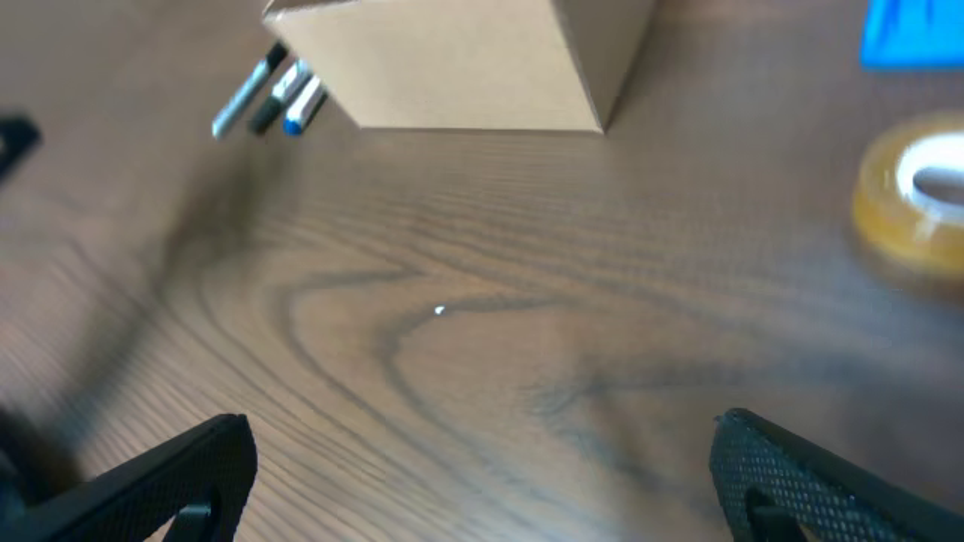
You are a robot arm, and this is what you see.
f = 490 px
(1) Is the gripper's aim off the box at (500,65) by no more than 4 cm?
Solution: no
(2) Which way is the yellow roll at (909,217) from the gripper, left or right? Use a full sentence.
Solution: In the photo, the yellow roll at (909,217) is found to the right of the gripper.
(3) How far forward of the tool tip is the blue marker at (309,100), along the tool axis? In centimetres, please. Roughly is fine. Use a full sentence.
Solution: For the fingertips to be even with the blue marker at (309,100), the arm must advance 35 cm.
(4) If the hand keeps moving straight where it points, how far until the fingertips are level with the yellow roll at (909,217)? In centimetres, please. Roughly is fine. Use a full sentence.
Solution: Depth-wise, along the approach, the yellow roll at (909,217) lies in front of the fingers by 8 cm.
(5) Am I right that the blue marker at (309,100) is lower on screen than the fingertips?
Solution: No.
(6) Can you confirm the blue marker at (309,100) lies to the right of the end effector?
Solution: no
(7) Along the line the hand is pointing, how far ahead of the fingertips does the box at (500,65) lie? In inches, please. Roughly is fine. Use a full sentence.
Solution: The forward distance from the fingertips along the tool axis to the box at (500,65) is 8 in.
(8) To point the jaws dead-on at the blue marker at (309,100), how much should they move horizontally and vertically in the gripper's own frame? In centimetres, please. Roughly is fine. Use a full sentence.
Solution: In gripper coordinates, pointing the fingers straight at the blue marker at (309,100) calls for a shift of 14 cm left and 3 cm up.
